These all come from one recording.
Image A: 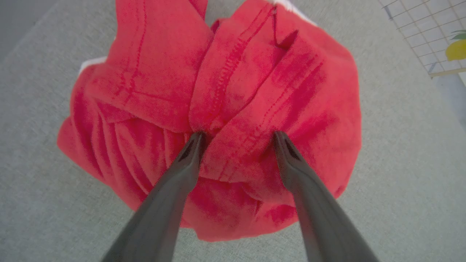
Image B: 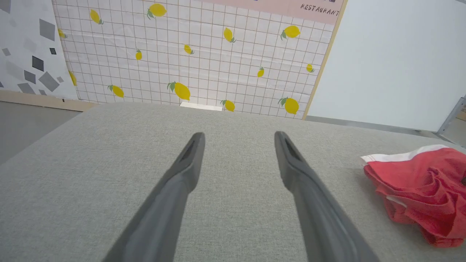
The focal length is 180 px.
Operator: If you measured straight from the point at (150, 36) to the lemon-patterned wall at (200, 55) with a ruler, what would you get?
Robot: 24 cm.
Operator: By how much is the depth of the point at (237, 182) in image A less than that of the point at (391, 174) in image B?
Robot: 13 cm.
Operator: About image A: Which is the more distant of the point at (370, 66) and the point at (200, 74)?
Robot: The point at (370, 66).
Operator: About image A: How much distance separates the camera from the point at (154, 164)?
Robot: 11 cm.
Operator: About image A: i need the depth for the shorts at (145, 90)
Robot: 11 cm.
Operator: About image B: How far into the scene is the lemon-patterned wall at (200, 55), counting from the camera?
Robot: 85 cm.
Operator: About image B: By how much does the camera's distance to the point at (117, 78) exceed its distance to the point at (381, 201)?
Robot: 66 cm.
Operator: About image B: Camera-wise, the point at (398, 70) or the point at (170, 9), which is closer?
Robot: The point at (170, 9).
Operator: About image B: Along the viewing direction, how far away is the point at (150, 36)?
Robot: 81 cm.
